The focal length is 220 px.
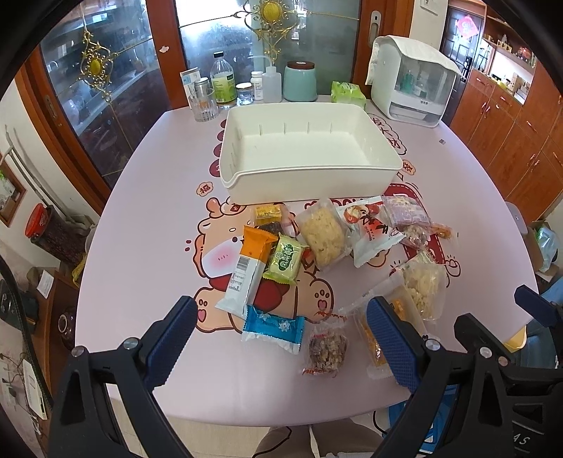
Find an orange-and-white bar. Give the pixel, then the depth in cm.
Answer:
(246, 272), 28.9 cm

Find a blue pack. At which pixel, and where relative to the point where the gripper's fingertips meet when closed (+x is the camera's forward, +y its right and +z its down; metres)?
(273, 328), offset (0.128, -0.008, 0.078)

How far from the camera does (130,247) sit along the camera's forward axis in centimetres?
34.3

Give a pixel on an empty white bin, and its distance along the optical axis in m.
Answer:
(309, 148), 0.465 m

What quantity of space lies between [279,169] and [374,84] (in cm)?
58.6

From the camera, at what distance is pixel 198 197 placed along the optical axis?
1.304ft

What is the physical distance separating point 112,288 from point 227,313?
9.24 inches

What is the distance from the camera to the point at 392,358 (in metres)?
0.076

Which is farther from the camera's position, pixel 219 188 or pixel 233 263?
pixel 219 188

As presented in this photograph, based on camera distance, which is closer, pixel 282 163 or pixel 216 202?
pixel 216 202

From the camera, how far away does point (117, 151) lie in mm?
888

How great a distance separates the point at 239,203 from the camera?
369mm

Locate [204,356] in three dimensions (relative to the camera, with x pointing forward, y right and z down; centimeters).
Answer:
(25.4, -10.3, 16.2)

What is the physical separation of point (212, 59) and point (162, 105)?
135.2cm

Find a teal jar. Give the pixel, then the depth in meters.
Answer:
[298,81], 0.534 meters

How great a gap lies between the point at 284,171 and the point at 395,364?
289mm

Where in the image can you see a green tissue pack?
[348,93]

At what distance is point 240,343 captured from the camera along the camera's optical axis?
0.266m

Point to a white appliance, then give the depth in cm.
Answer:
(411,84), 44.5 cm

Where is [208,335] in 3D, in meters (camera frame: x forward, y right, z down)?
(0.269, -0.100, 0.135)

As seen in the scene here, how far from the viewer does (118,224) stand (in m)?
0.373

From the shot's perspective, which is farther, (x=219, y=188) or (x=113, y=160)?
(x=113, y=160)

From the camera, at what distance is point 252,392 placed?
230 mm
